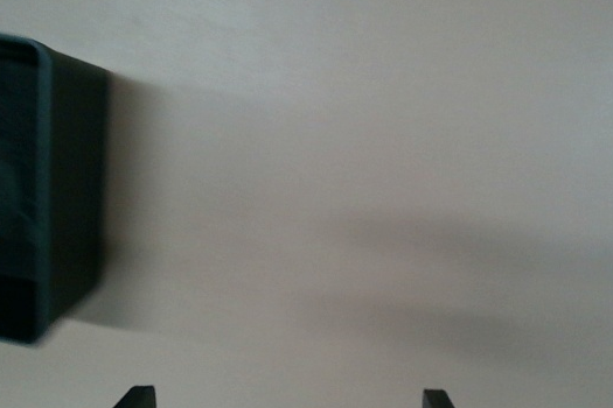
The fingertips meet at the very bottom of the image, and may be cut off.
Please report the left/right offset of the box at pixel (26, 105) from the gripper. 26.5 cm to the left
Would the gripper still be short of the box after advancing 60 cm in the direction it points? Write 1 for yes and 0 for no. 0
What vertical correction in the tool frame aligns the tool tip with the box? 15.1 cm up
